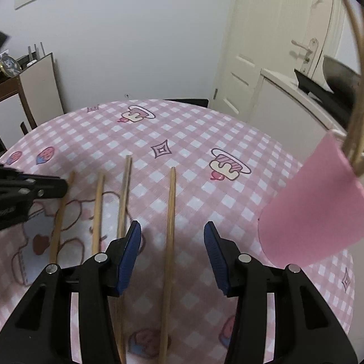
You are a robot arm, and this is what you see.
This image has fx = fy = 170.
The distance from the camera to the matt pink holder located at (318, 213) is 3 inches.
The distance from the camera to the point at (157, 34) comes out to 38 inches.
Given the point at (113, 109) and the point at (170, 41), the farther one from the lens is the point at (170, 41).
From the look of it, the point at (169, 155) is 8 inches from the camera.
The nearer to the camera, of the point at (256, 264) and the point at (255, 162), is the point at (256, 264).
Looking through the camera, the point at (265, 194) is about 7 inches away.
